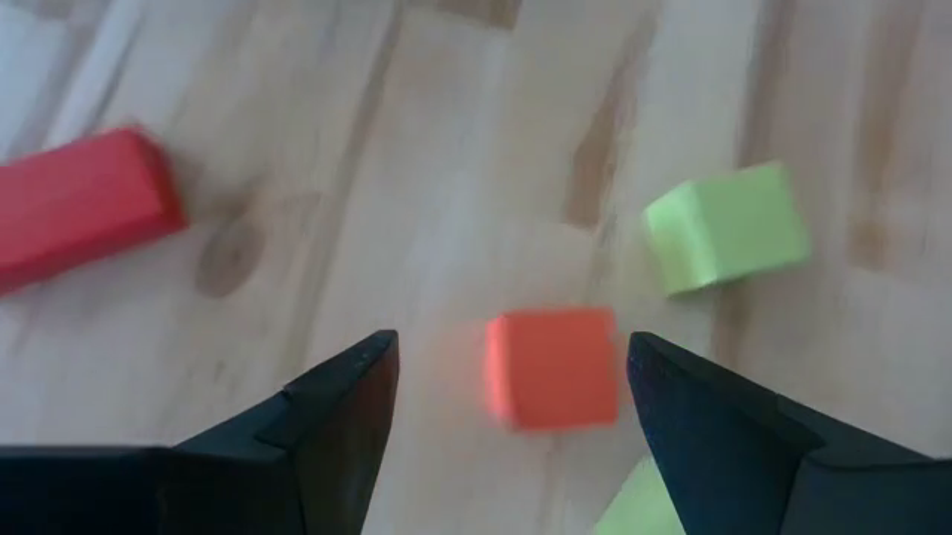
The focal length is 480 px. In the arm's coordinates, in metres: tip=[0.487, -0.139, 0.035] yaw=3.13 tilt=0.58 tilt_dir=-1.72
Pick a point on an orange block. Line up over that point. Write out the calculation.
Orange block: pixel (551, 348)
Going straight down, the gripper lands at: (515, 358)
Error right in the image ≈ 0.010 m
Error up in the image ≈ 0.002 m
Image right, in the arm's axes = (cos(yaw), sin(yaw)) = (cos(3.13), sin(3.13)) = (-1.000, 0.012)
Image up, in the arm's axes = (-sin(yaw), cos(yaw)) = (-0.012, -1.000)
Move = error right * image right + error up * image up = 0.010 * (-1.000, 0.012) + 0.002 * (-0.012, -1.000) = (-0.010, -0.002) m
New position = tip + move = (0.487, -0.139) + (-0.010, -0.002) = (0.477, -0.141) m
Length of the move = sqrt((-0.010)^2 + (-0.002)^2) = 0.010 m
Already lined up (within 0.02 m)? 0.010 < 0.02, so yes
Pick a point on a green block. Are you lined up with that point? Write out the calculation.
Green block: pixel (725, 228)
Going straight down, the gripper lands at: (515, 358)
Error right in the image ≈ 0.062 m
Error up in the image ≈ 0.037 m
Image right, in the arm's axes = (cos(yaw), sin(yaw)) = (cos(3.13), sin(3.13)) = (-1.000, 0.012)
Image up, in the arm's axes = (-sin(yaw), cos(yaw)) = (-0.012, -1.000)
Move = error right * image right + error up * image up = 0.062 * (-1.000, 0.012) + 0.037 * (-0.012, -1.000) = (-0.062, -0.036) m
New position = tip + move = (0.487, -0.139) + (-0.062, -0.036) = (0.425, -0.175) m
Length of the move = sqrt((-0.062)^2 + (-0.036)^2) = 0.072 m
Lined up (within 0.02 m)? 0.072 >= 0.02, so no
